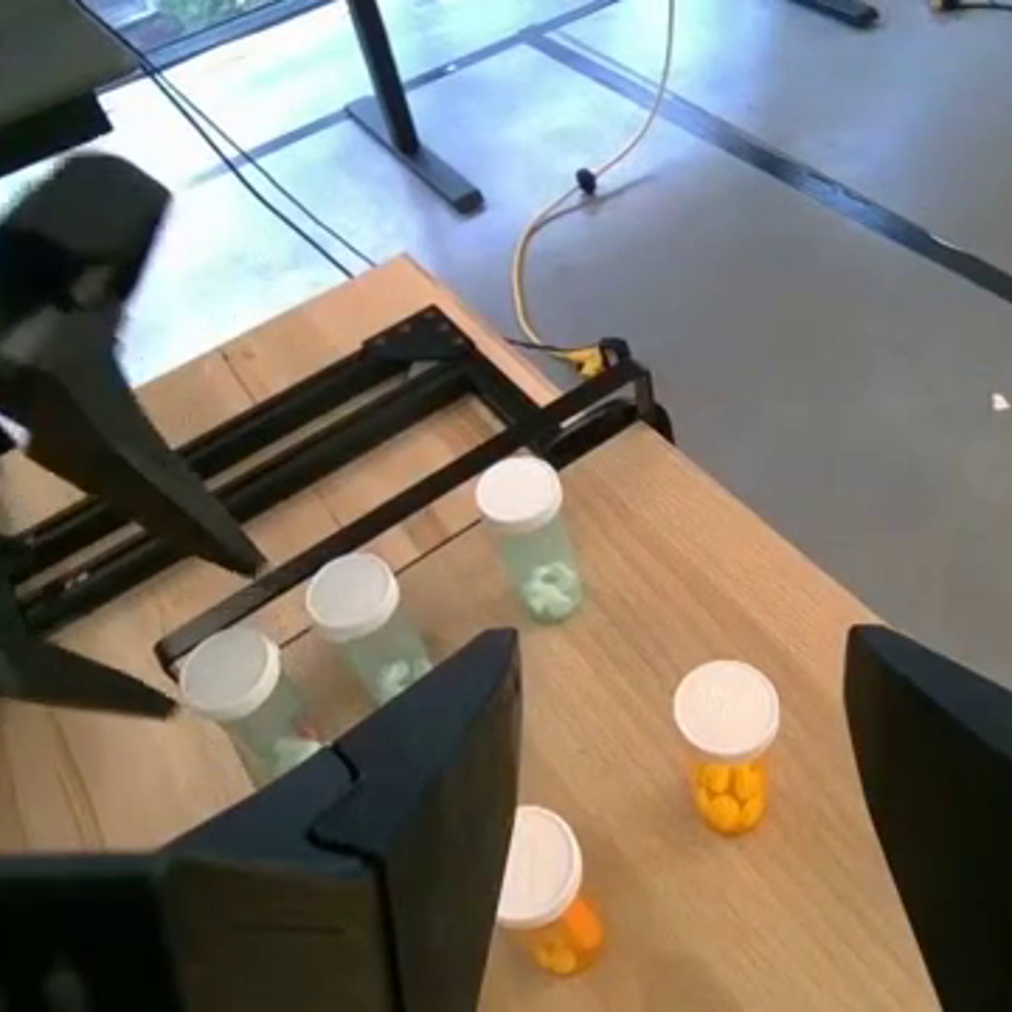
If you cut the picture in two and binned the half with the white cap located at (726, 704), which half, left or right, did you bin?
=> Right
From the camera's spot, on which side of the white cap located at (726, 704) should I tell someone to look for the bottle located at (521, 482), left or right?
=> Left
